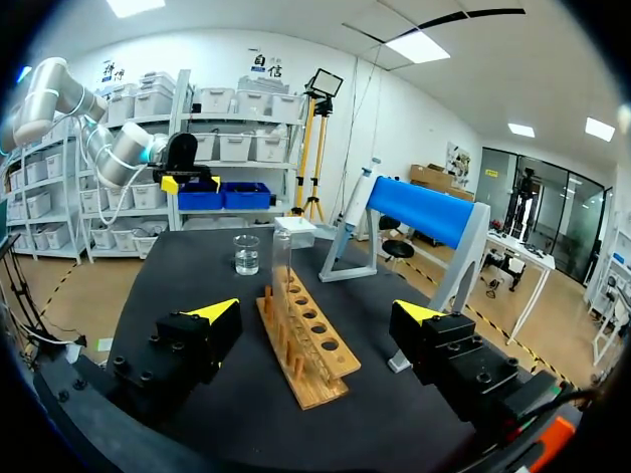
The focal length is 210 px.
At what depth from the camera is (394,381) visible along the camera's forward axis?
255 mm

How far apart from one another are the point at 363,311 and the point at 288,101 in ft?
6.079

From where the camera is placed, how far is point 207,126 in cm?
175.9

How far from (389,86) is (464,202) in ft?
10.603

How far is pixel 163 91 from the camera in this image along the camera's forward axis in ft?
3.850

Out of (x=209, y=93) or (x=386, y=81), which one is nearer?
(x=209, y=93)

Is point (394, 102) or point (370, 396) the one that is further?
point (394, 102)

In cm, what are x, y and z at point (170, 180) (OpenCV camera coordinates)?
(-25.3, -9.5, 29.6)

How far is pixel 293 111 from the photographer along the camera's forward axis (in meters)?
1.678

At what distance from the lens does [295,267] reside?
0.561 metres

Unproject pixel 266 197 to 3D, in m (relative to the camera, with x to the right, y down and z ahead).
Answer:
(-0.431, -0.345, 1.819)

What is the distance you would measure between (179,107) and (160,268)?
1580 millimetres

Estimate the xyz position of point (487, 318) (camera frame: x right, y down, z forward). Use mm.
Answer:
(1621, 802, 1392)

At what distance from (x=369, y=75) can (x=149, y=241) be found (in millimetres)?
3298

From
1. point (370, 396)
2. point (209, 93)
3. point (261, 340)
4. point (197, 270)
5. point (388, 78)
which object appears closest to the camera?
point (370, 396)

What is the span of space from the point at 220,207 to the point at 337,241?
1.530 metres

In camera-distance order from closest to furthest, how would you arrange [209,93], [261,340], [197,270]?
[261,340], [197,270], [209,93]

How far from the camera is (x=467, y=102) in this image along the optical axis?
2438 mm

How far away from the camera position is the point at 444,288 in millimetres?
238

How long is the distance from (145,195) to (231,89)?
1185 millimetres

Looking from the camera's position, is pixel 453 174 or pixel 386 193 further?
pixel 453 174

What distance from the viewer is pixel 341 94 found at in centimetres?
225.8

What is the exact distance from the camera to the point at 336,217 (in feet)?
9.495
